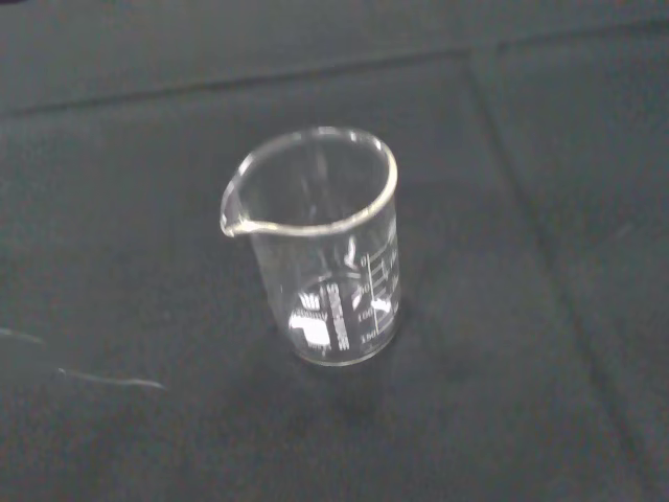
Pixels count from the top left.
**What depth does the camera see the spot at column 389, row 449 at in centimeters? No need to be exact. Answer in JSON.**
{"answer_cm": 28}

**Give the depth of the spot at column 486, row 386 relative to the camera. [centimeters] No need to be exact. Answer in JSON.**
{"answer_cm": 30}

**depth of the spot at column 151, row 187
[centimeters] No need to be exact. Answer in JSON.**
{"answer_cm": 42}

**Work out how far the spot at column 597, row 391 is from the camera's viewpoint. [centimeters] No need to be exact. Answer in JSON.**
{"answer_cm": 29}

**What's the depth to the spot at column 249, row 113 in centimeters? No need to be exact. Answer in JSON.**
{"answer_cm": 47}

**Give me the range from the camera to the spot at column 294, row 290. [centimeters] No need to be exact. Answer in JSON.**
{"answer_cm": 29}

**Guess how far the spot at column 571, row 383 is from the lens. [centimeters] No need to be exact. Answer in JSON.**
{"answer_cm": 29}

